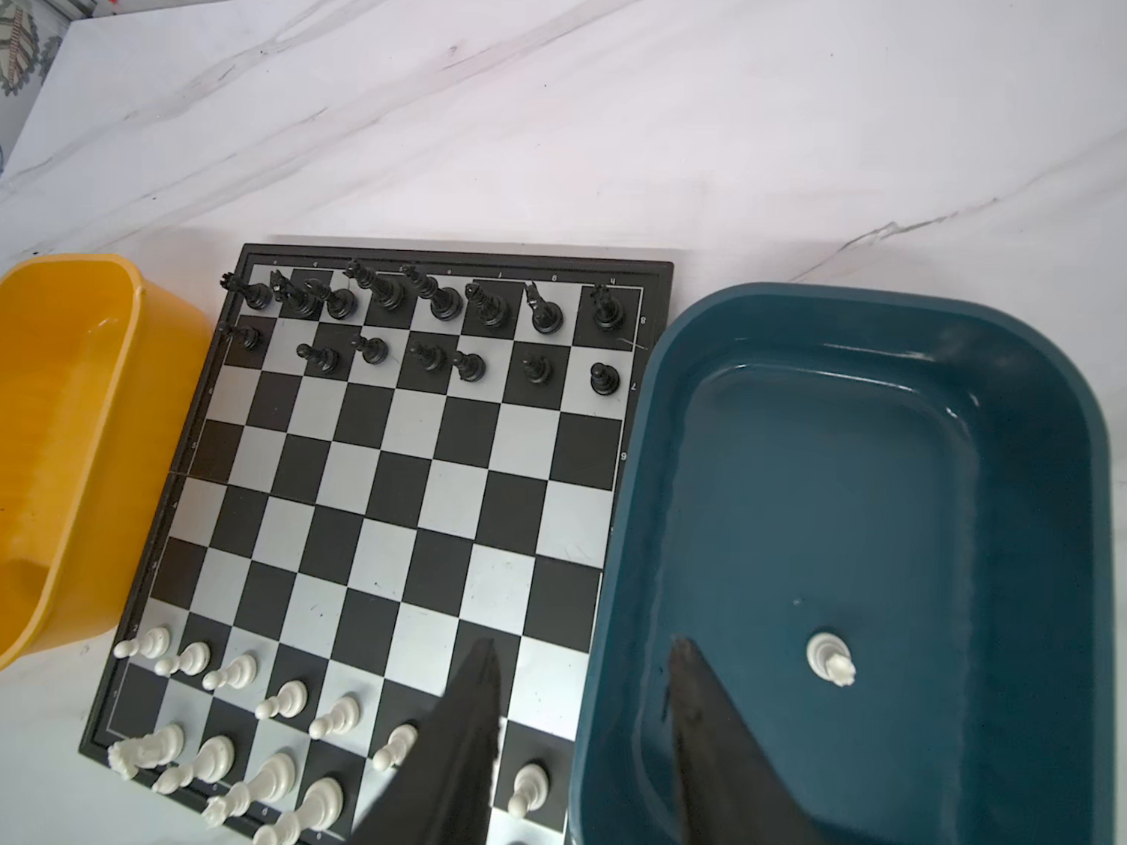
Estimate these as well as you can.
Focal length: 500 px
Question: When the board at (384, 518) is dragged toward the photo's centre, which side of it leads, right or left?
Answer: right

Question: Imagine arms parked at each side of the frame. Which arm, left or right, would need to stretch more to reach the board at (384, 518)?
Answer: right

